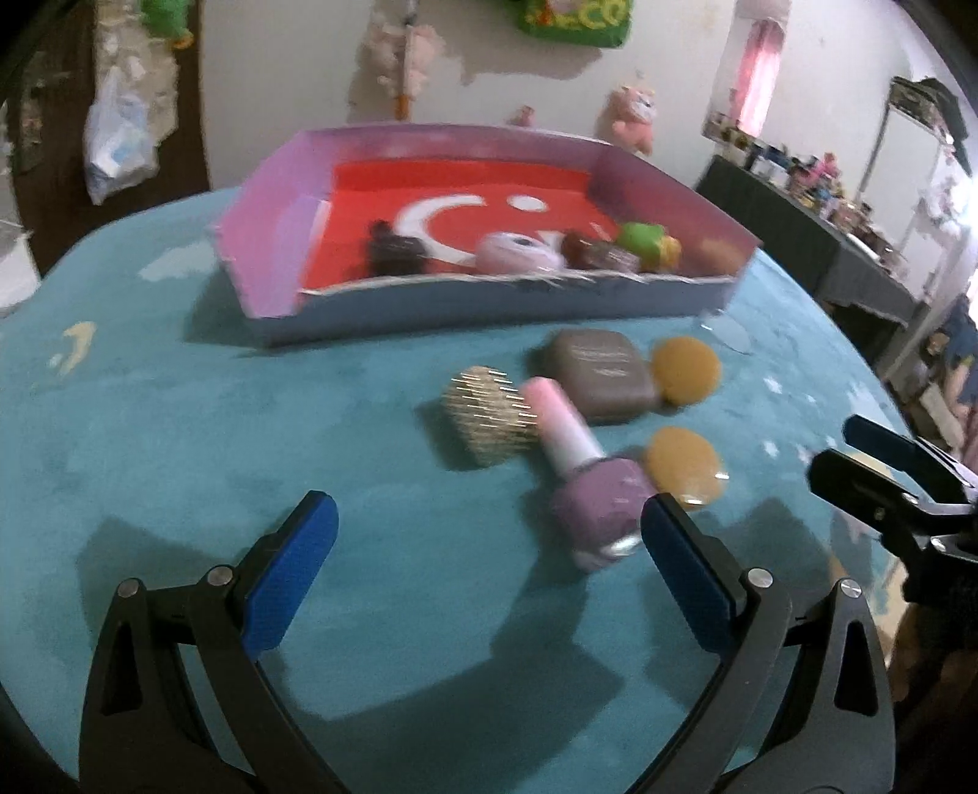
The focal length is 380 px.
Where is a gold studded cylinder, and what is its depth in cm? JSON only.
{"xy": [489, 416], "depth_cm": 13.3}
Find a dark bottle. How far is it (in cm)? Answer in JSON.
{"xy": [395, 251], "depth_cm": 19.0}
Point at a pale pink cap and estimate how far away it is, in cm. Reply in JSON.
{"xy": [563, 426], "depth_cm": 13.9}
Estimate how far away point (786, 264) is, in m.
0.846
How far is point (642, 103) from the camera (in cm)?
86.2
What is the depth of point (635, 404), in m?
0.154
